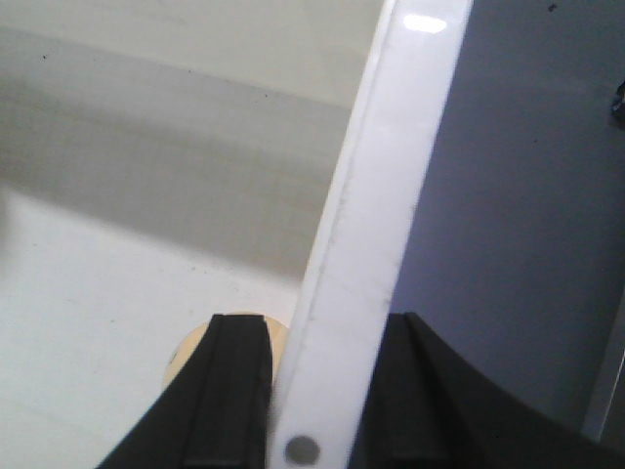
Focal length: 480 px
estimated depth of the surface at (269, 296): 0.310 metres
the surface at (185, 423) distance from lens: 0.073 metres
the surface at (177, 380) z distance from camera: 0.085 metres
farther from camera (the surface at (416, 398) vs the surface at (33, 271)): The surface at (33, 271)
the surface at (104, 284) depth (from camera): 0.330 metres
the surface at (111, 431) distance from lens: 0.309 metres
